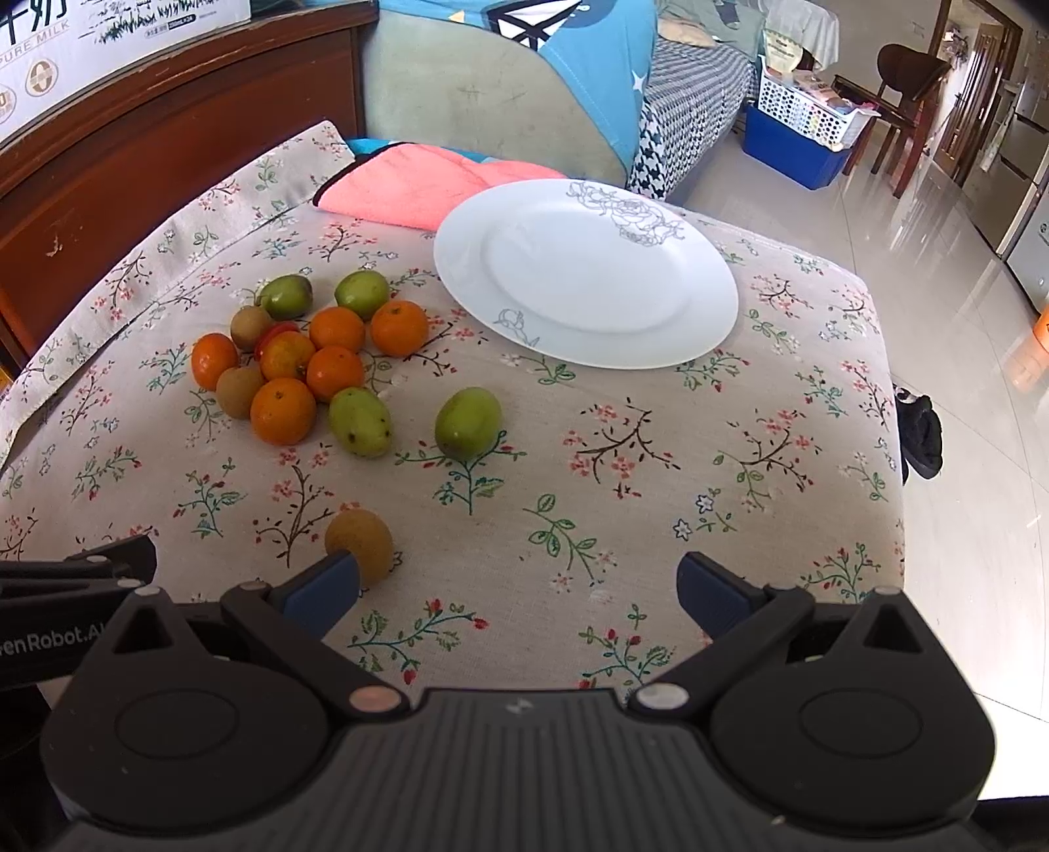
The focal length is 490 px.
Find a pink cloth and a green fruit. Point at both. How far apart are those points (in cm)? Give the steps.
Pink cloth: pixel (410, 185), depth ≈ 34.5 cm
Green fruit: pixel (467, 424), depth ≈ 21.3 cm
Difference across the image ≈ 20.6 cm
Depth difference = 34.5 - 21.3 = 13.2 cm
Distance = sqrt(difference across the image^2 + depth difference^2) = sqrt(20.6^2 + 13.2^2) = 24.5 cm
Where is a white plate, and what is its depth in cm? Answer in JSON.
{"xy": [588, 273], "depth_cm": 31.2}
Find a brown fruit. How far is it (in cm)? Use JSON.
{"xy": [238, 386], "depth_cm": 21.8}
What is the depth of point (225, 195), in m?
0.33
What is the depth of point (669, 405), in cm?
25.6
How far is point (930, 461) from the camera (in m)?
0.64
